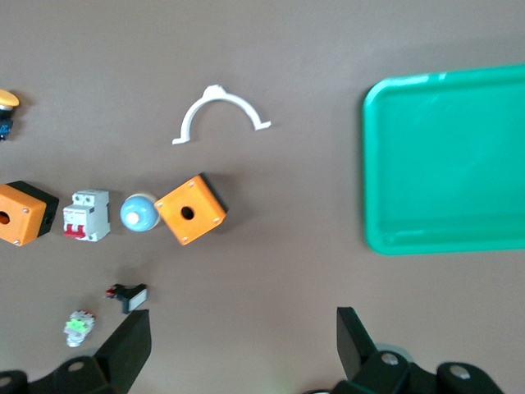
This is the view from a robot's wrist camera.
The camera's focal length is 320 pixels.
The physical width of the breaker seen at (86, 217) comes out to 6.8cm.
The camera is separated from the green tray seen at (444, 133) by 46.8cm.
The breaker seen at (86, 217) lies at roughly 47.9cm from the camera.
